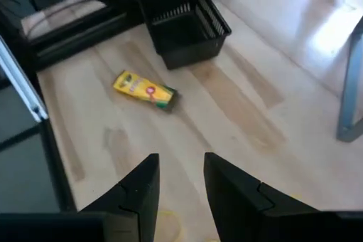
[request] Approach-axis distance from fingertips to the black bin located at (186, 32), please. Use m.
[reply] ~0.357 m.
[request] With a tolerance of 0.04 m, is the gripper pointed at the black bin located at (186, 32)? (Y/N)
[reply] N.
